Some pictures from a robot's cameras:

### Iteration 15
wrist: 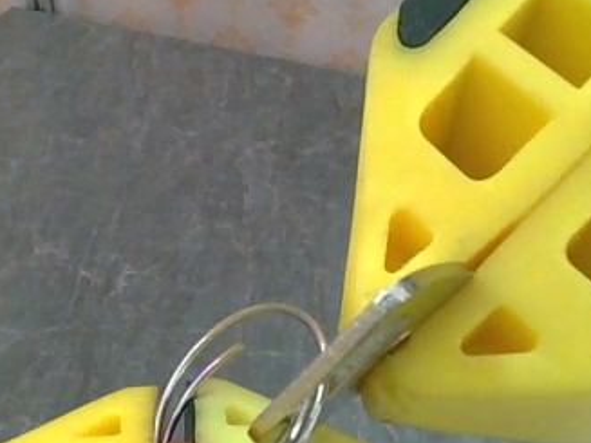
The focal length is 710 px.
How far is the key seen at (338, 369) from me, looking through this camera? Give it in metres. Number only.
0.072

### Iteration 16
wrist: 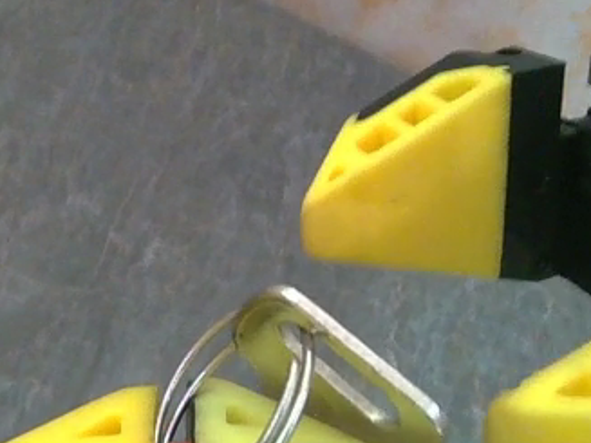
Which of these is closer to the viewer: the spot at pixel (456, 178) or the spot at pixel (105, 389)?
spot at pixel (456, 178)
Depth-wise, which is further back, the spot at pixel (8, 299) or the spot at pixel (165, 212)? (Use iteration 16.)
spot at pixel (165, 212)
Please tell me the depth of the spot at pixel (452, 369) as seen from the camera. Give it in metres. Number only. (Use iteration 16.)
0.509
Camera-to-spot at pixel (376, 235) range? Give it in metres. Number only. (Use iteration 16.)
0.183
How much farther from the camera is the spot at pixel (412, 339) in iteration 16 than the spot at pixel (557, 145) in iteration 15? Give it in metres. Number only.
0.443
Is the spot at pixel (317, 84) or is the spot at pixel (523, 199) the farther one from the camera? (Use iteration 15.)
spot at pixel (317, 84)
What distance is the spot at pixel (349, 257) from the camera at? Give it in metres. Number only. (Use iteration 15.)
0.080
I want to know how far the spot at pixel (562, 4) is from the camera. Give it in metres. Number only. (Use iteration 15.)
0.077
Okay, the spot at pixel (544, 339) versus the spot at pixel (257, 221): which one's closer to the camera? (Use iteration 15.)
spot at pixel (544, 339)
